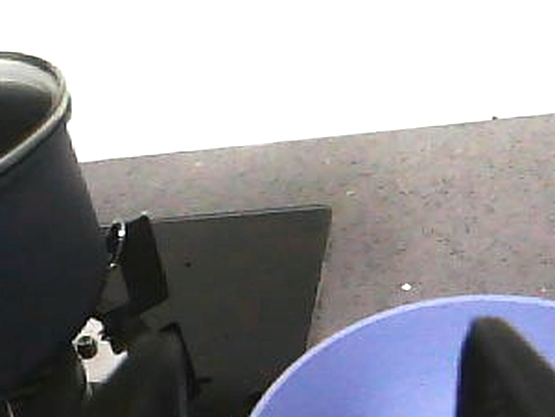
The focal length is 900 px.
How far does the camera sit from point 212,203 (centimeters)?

58.1

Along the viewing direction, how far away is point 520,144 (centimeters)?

56.8

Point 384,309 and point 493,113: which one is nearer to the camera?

point 384,309

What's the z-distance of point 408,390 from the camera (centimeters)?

34.3

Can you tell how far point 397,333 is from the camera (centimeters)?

33.9

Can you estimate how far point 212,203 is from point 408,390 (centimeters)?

26.5

